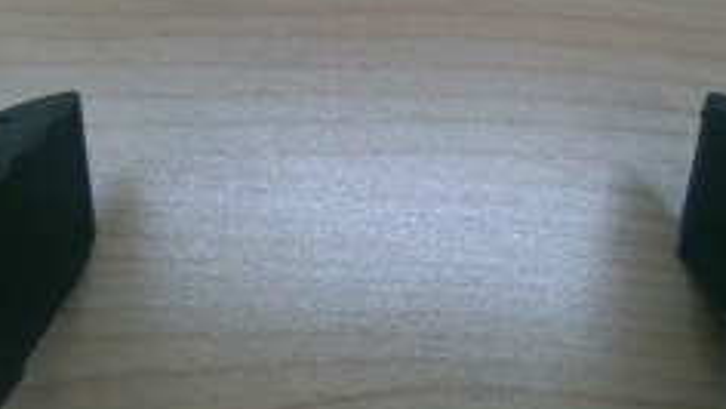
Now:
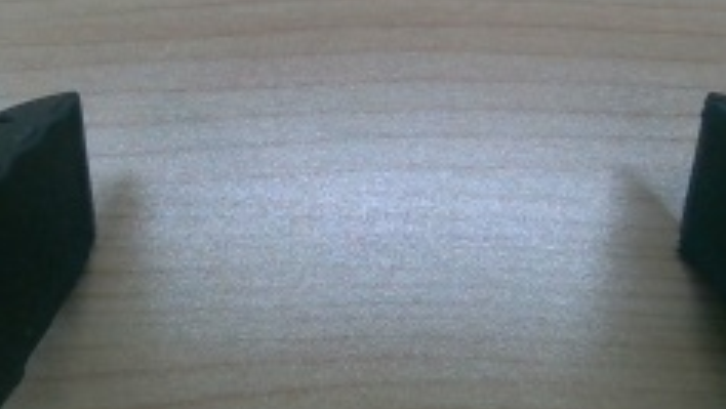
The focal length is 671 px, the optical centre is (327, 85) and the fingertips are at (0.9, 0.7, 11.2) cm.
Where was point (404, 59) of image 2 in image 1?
[467, 47]
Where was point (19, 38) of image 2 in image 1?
[89, 7]
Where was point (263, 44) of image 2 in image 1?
[327, 25]
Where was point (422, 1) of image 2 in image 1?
out of view
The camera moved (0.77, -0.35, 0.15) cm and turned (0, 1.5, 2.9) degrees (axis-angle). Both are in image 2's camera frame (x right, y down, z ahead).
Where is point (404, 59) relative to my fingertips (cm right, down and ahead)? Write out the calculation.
Same point in image 1: (467, 47)
Lens distortion: small
Without the rotation = (467, 47) rotated by (0, -1.5, -2.9) degrees = (447, 41)
Parallax in x = 447 - 404 = 43 px
Pixels from centre = 447 - 327 = 120 px
Depth = (focal length * move right - pixels from centre * move ahead) / parallax = (671 * 0.77 - 120 * 0.15) / 43 = (516.67 - 18) / 43 = 498.67 / 43 = 11.6 cm
Right of the camera = (x - centre x) * depth / focal length = (404 - 327) * 11.6 / 671 = 1.3 cm
Down from the camera = (y - centre y) * depth / focal length = (59 - 85) * 11.6 / 671 = -0.4 cm
From the fingertips = (right, down, depth) - fingertips = (1.3, -0.4, 11.6) - (0.9, 0.7, 11.2) = (0.4, -1.1, 0.4) cm
Between the fingers? maybe
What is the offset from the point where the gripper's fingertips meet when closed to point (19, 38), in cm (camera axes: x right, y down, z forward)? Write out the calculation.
Same point in image 1: (89, 7)
Lens distortion: small
Without the rotation = (89, 7) rotated by (0, -1.5, -2.9) degrees = (65, 19)
Parallax in x = 65 - 19 = 46 px
Pixels from centre = 65 - 327 = -262 px
Depth = (focal length * move right - pixels from centre * move ahead) / parallax = (671 * 0.77 - (-262) * 0.15) / 46 = (516.67 - (-39.3)) / 46 = 555.97 / 46 = 12.1 cm
Right of the camera = (x - centre x) * depth / focal length = (19 - 327) * 12.1 / 671 = -5.6 cm
Down from the camera = (y - centre y) * depth / focal length = (38 - 85) * 12.1 / 671 = -0.8 cm
From the fingertips = (right, down, depth) - fingertips = (-5.6, -0.8, 12.1) - (0.9, 0.7, 11.2) = (-6.5, -1.5, 0.9) cm
Between the fingers? no
